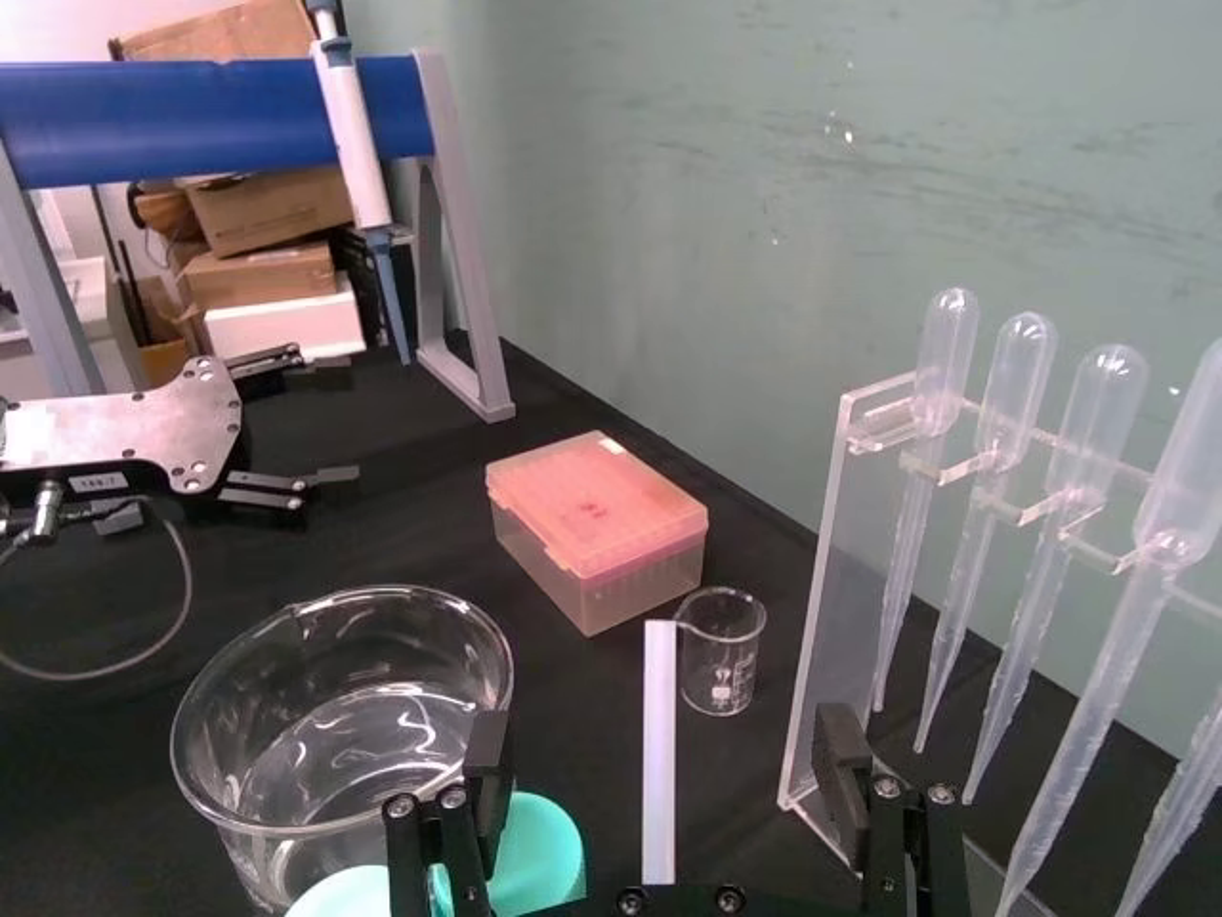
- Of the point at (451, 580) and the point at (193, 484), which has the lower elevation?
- the point at (451, 580)
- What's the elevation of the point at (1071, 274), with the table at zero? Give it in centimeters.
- about 12.0 cm
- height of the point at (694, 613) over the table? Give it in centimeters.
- about 4.0 cm
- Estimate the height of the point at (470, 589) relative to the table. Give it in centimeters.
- about 0.0 cm
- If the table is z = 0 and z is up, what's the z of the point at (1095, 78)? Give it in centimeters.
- about 24.8 cm
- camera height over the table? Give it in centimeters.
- about 28.5 cm
